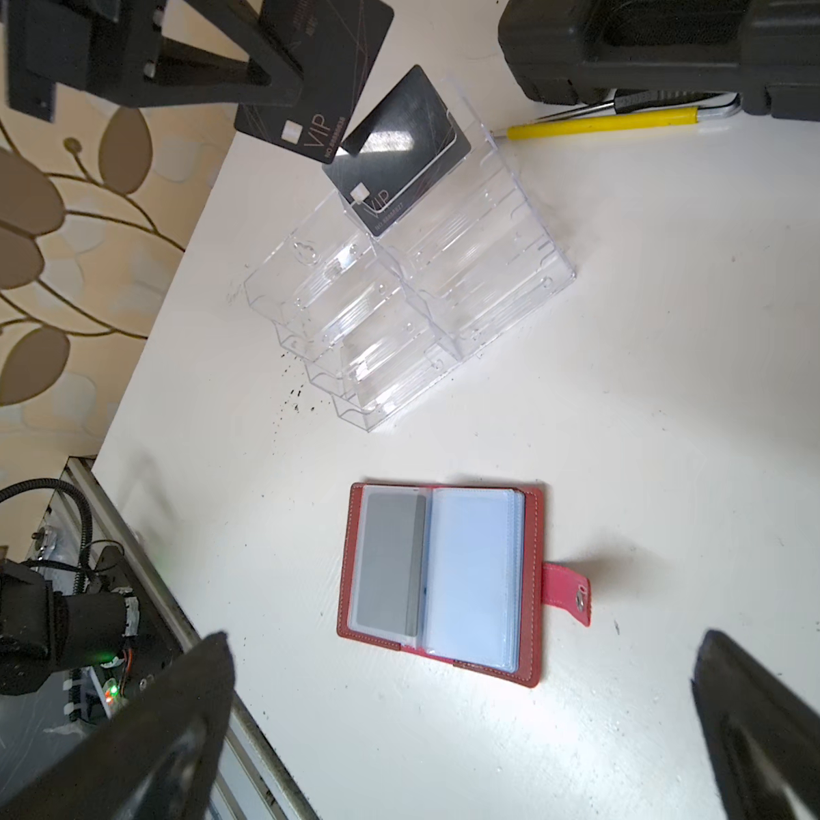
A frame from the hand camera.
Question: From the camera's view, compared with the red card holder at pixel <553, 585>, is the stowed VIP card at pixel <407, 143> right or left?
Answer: left

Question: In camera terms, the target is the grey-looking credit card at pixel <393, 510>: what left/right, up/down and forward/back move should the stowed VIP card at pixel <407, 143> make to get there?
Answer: left by 1.5 cm, then down by 21.7 cm, then forward by 4.9 cm

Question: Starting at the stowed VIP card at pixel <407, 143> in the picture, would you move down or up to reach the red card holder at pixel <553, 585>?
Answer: down

